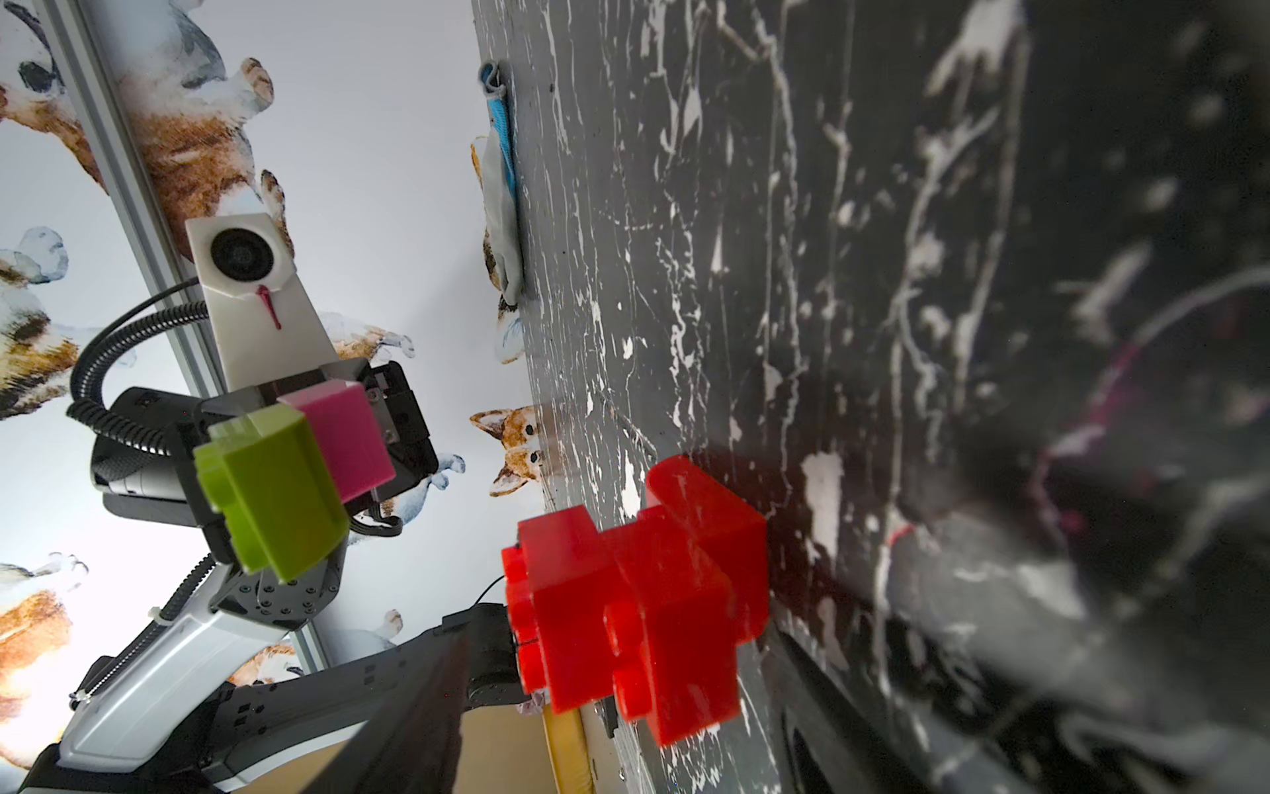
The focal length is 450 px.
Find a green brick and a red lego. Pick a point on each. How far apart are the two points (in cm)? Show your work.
Green brick: at (266, 481), depth ≈ 11.6 cm
Red lego: at (637, 605), depth ≈ 8.8 cm
Gap across the image ≈ 9.7 cm
Depth gap = 11.6 - 8.8 = 2.8 cm
Total distance = sqrt(gap across the image^2 + depth gap^2) = sqrt(9.7^2 + 2.8^2) = 10.1 cm
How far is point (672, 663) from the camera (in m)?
0.09
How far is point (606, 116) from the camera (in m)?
0.17
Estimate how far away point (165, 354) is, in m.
0.56
